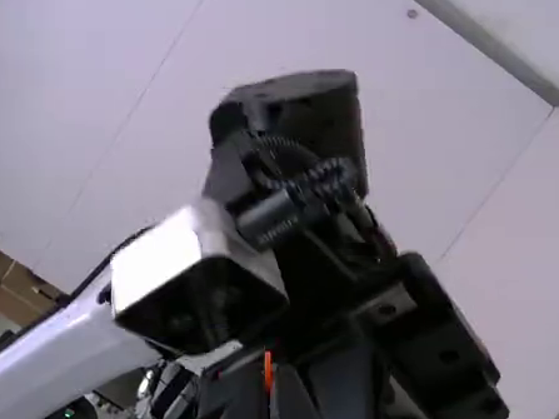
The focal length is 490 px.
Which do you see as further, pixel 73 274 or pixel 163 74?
pixel 73 274

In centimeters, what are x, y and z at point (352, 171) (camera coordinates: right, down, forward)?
(2.1, -1.1, 14.5)

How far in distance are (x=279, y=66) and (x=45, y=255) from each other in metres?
0.531

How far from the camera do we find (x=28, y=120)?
82.5 cm

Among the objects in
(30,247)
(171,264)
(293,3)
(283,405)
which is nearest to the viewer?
(283,405)

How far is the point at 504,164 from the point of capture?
877 mm

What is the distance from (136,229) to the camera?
0.863 metres

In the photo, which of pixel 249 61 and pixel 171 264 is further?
pixel 249 61

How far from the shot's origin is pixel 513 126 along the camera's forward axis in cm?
86.8

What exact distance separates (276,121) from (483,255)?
67.6cm

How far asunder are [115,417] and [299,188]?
4.032ft

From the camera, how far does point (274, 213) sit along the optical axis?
0.140 m

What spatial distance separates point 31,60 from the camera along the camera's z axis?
80.9 centimetres

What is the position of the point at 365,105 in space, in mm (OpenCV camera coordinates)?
(147, -178, 846)

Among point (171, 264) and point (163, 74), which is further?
point (163, 74)

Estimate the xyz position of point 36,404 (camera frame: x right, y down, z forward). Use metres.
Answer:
(-0.166, 0.134, 0.328)

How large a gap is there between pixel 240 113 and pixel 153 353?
0.518 ft

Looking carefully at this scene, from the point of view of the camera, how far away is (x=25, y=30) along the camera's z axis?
801 millimetres

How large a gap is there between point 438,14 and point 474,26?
66 millimetres

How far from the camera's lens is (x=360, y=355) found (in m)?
0.151

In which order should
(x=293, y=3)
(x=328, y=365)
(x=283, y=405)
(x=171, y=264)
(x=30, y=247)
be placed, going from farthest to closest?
(x=30, y=247)
(x=293, y=3)
(x=328, y=365)
(x=171, y=264)
(x=283, y=405)

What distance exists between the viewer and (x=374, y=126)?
0.853 m

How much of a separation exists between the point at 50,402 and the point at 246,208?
0.268 meters
